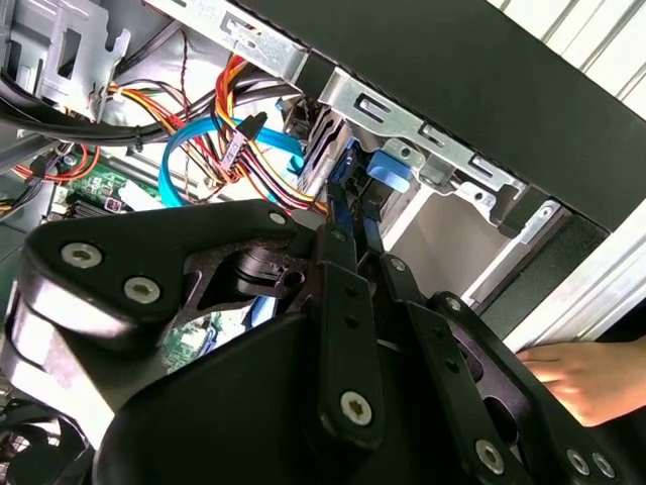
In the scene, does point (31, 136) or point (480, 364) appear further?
point (31, 136)

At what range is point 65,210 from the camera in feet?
0.953

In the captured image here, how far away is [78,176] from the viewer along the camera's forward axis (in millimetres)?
277

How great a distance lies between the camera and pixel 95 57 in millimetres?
221

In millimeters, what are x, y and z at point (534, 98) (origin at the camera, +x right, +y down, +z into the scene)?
(69, -46, 128)

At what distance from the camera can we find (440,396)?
0.075m

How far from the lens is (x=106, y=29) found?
0.709ft

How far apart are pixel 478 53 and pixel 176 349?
1.201ft

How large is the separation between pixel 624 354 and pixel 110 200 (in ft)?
1.629

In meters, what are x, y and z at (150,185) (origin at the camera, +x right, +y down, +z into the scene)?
(-0.134, -0.043, 0.312)

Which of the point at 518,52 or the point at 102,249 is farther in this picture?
the point at 518,52

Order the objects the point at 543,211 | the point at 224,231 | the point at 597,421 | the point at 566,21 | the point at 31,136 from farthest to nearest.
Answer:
the point at 597,421, the point at 566,21, the point at 31,136, the point at 543,211, the point at 224,231

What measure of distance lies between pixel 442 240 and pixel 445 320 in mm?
154

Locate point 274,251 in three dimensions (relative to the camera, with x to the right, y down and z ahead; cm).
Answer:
(-1.3, 0.3, 10.8)

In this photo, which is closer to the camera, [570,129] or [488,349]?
[488,349]

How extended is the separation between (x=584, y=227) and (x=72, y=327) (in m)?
0.166

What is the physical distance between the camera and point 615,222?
0.149 m

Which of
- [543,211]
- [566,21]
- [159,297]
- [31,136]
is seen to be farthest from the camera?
[566,21]

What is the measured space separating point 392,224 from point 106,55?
18.6cm

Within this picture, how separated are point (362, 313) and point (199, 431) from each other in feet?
0.137

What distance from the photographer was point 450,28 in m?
0.118

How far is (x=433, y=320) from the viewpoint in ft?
0.325

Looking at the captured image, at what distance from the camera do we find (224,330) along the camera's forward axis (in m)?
0.377
